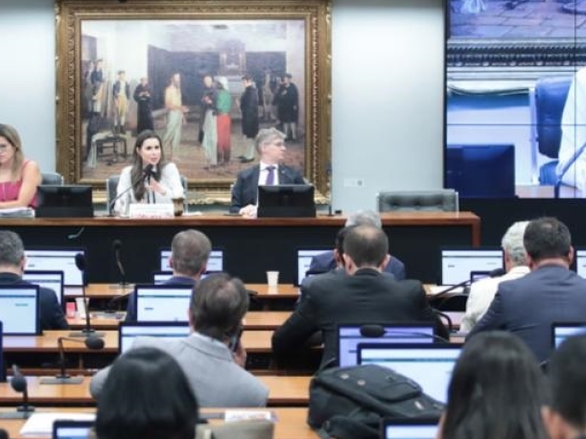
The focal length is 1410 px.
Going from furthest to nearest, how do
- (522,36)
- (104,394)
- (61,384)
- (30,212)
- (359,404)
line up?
(522,36), (30,212), (61,384), (359,404), (104,394)

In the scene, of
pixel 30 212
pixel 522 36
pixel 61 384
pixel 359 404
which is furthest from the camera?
pixel 522 36

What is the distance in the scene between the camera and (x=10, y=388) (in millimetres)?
6059

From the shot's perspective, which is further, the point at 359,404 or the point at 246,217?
the point at 246,217

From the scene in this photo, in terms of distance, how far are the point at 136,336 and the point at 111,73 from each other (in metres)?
10.2

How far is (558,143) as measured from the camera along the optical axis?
15785 millimetres

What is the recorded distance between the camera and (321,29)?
15865mm

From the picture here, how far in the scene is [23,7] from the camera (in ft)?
52.4

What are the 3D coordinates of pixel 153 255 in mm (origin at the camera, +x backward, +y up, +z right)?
(-11314, -289, -1118)

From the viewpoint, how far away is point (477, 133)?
1570cm

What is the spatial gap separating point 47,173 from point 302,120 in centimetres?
295

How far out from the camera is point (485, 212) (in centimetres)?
1564

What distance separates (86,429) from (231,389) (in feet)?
3.38

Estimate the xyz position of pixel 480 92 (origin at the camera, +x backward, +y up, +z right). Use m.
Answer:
(-15.66, 1.41, 2.09)

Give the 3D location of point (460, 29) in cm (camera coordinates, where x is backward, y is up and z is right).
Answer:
(-1563, 211, 186)

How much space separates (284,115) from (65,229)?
17.1ft

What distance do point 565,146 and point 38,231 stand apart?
22.5 feet

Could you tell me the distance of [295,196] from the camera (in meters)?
11.4

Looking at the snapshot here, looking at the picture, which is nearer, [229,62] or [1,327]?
[1,327]

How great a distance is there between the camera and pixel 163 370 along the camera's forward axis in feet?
10.6

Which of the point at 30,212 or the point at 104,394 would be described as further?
the point at 30,212

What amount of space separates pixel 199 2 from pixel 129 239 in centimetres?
529

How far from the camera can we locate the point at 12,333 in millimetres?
7310
